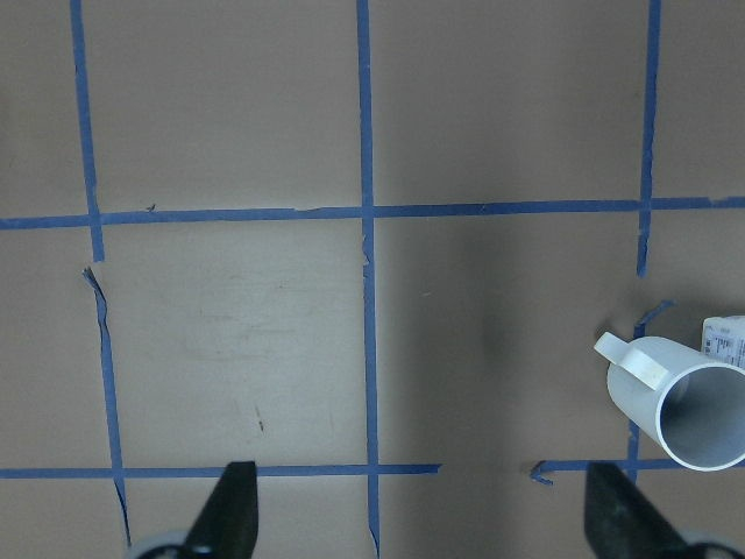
how much do we shift the wrist sideways to center the fingers on the cup at (683, 396)
In inches, please. Answer: It's 10.3 inches right.
